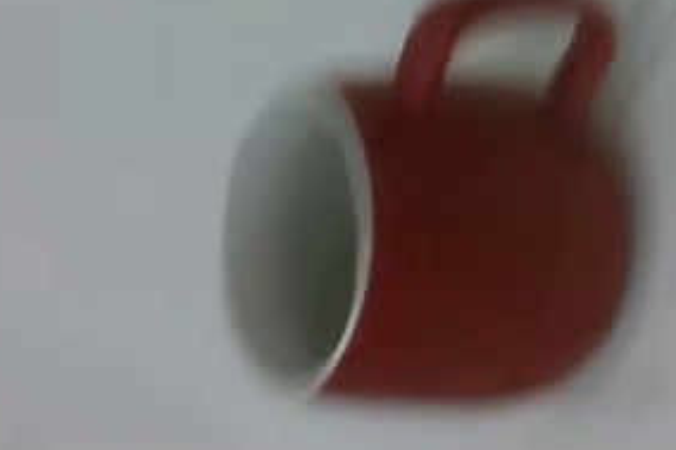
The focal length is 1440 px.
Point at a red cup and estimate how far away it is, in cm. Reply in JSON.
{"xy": [429, 225], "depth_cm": 34.9}
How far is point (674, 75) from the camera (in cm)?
38.4
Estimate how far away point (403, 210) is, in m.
0.34
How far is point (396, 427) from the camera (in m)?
0.48
